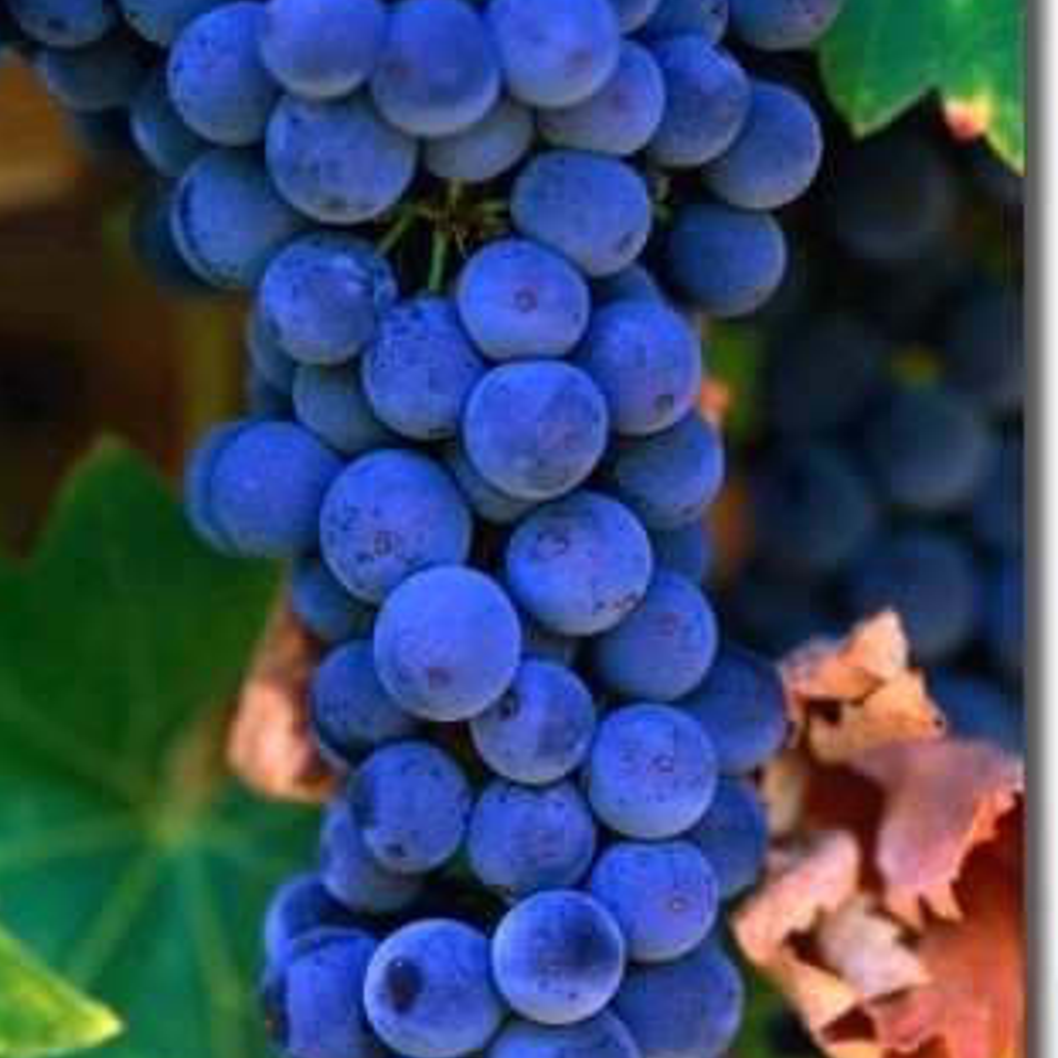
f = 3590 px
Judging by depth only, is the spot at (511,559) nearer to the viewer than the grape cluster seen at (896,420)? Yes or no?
Yes
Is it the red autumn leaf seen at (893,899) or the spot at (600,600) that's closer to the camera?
The spot at (600,600) is closer.
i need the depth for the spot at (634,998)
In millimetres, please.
Somewhere near 331 millimetres.
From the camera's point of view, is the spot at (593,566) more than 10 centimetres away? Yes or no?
Yes
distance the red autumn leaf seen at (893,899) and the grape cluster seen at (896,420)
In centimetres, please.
7.3 centimetres
